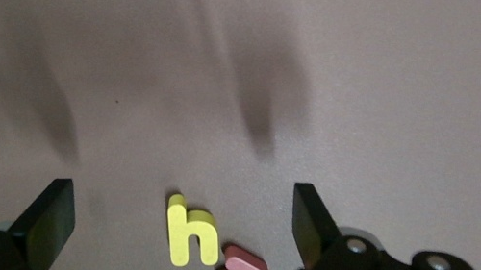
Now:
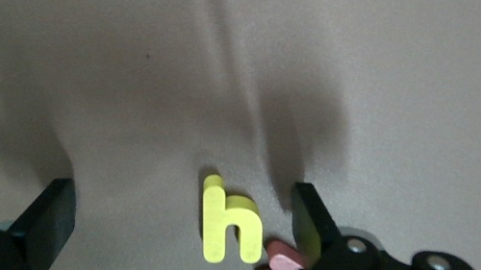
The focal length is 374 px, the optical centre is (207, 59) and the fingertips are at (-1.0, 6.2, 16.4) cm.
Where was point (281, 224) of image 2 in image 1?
[235, 231]
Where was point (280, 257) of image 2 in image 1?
[234, 259]
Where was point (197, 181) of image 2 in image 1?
[164, 199]
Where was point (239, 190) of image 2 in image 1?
[197, 206]
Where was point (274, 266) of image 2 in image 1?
[230, 267]
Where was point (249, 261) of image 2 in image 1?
[208, 264]
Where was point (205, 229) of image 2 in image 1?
[171, 239]
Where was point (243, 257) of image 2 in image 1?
[204, 260]
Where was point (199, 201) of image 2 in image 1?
[165, 216]
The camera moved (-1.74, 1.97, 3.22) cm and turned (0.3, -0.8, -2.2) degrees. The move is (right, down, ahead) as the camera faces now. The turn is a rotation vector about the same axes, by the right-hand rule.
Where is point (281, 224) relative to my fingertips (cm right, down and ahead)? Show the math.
Same point in image 1: (235, 231)
Lens distortion: small
Corrected for the turn = (235, 231) rotated by (-0.3, 0.8, 2.2) degrees = (234, 235)
Parallax in x = 234 − 281 = -47 px
Pixels from centre = 234 − 207 = 27 px
Depth = (focal length × move right − pixels from centre × move ahead) / parallax = (374 × (-1.74) − 27 × 3.22) / (-47) = (-650.76 − 86.94) / (-47) = -737.7 / (-47) = 15.7 cm
Right of the camera = (x − centre x) × depth / focal length = (281 − 207) × 15.7 / 374 = 3.1 cm
Down from the camera = (y − centre y) × depth / focal length = (224 − 59) × 15.7 / 374 = 6.9 cm
From the fingertips = (right, down, depth) − fingertips = (3.1, 6.9, 15.7) − (-1.0, 6.2, 16.4) = (4.1, 0.7, -0.7) cm
Between the fingers? maybe
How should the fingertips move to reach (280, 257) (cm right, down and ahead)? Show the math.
Same point in image 1: (234, 259)
Lens distortion: small
Corrected for the turn = (234, 259) rotated by (-0.3, 0.8, 2.2) degrees = (232, 263)
Parallax in x = 232 − 280 = -48 px
Pixels from centre = 232 − 207 = 25 px
Depth = (focal length × move right − pixels from centre × move ahead) / parallax = (374 × (-1.74) − 25 × 3.22) / (-48) = (-650.76 − 80.5) / (-48) = -731.26 / (-48) = 15.2 cm
Right of the camera = (x − centre x) × depth / focal length = (280 − 207) × 15.2 / 374 = 3.0 cm
Down from the camera = (y − centre y) × depth / focal length = (257 − 59) × 15.2 / 374 = 8.0 cm
From the fingertips = (right, down, depth) − fingertips = (3.0, 8.0, 15.2) − (-1.0, 6.2, 16.4) = (4.0, 1.8, -1.2) cm
Between the fingers? no
